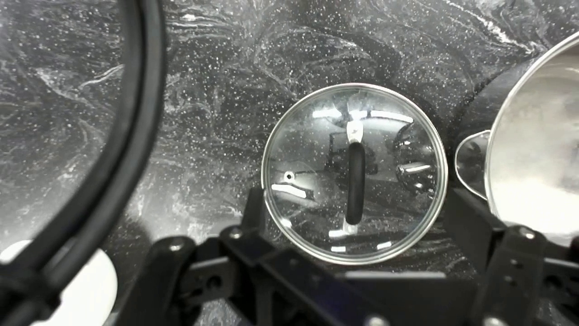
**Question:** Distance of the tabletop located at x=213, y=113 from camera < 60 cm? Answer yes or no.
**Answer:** Yes

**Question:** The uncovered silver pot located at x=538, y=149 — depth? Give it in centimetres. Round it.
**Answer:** 29 cm

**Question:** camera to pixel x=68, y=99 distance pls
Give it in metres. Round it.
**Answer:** 0.34 m

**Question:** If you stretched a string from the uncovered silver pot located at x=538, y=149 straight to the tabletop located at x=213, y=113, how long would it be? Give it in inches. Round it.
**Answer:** 12 in

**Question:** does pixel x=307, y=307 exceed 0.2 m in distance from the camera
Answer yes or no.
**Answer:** No

